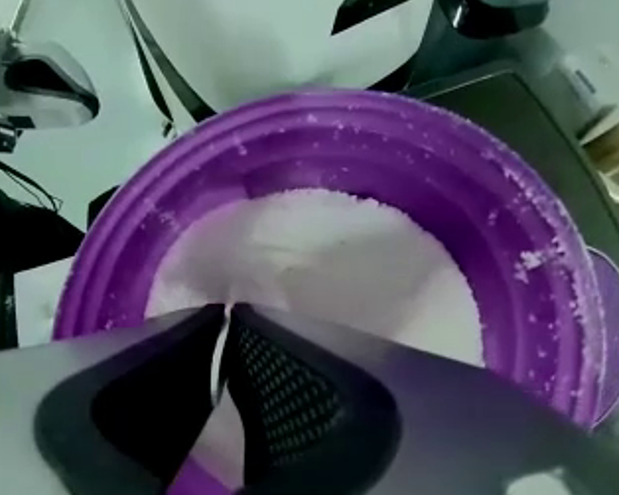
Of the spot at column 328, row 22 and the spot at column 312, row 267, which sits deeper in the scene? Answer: I'd go with the spot at column 328, row 22.
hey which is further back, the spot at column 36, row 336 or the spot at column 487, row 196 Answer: I'd go with the spot at column 36, row 336.
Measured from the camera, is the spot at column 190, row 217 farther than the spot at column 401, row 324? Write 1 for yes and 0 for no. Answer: 0
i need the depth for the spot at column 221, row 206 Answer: Close to 129 millimetres.
